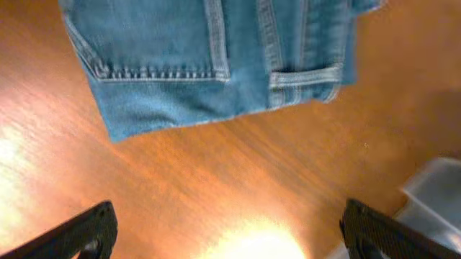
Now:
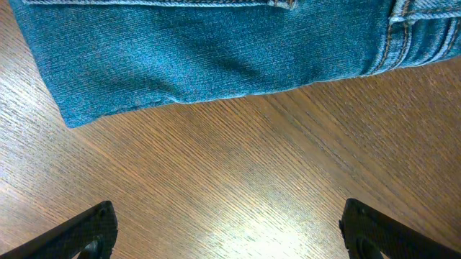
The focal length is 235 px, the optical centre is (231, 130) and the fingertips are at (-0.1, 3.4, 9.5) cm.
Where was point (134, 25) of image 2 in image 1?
[152, 90]
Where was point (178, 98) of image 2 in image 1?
[174, 123]
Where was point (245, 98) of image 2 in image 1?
[212, 124]
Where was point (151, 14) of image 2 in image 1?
[160, 84]
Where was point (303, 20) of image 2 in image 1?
[233, 86]
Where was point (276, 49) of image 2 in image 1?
[222, 99]
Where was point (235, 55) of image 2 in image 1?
[202, 102]
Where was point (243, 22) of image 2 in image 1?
[205, 87]
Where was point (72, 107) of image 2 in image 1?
[116, 130]
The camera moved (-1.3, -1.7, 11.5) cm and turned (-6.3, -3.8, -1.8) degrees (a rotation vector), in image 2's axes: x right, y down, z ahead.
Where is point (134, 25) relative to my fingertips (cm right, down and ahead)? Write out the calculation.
In image 1: (152, 90)
Lens distortion: small
With the camera's turn undone = (152, 90) rotated by (6.3, 3.8, 1.8) degrees = (169, 62)
Disparity in y = 62 - 25 = 37 px
Pixels from centre = 62 - 130 = -68 px
Depth = (focal length * move down - pixels from centre * move ahead) / disparity = (235 * (-1.7) - (-68) * 11.5) / 37 = (-399.5 - (-782)) / 37 = 382.5 / 37 = 10.3 cm
Right of the camera = (x - centre x) * depth / focal length = (134 - 231) * 10.3 / 235 = -4.3 cm
Down from the camera = (y - centre y) * depth / focal length = (25 - 130) * 10.3 / 235 = -4.6 cm
Offset = (right, down, depth) - fingertips = (-4.3, -4.6, 10.3) - (-0.1, 3.4, 9.5) = (-4.2, -8.0, 0.8) cm
Between the fingers? no
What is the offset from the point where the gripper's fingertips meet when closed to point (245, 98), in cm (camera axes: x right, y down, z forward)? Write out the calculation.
In image 1: (212, 124)
Lens distortion: small
With the camera's turn undone = (212, 124) rotated by (6.3, 3.8, 1.8) degrees = (228, 98)
Disparity in x = 228 - 245 = -17 px
Pixels from centre = 228 - 231 = -3 px
Depth = (focal length * move right - pixels from centre * move ahead) / disparity = (235 * (-1.3) - (-3) * 11.5) / (-17) = (-305.5 - (-34.5)) / (-17) = -271 / (-17) = 15.9 cm
Right of the camera = (x - centre x) * depth / focal length = (245 - 231) * 15.9 / 235 = 0.9 cm
Down from the camera = (y - centre y) * depth / focal length = (98 - 130) * 15.9 / 235 = -2.2 cm
Offset = (right, down, depth) - fingertips = (0.9, -2.2, 15.9) - (-0.1, 3.4, 9.5) = (1.0, -5.6, 6.4) cm
Between the fingers? no
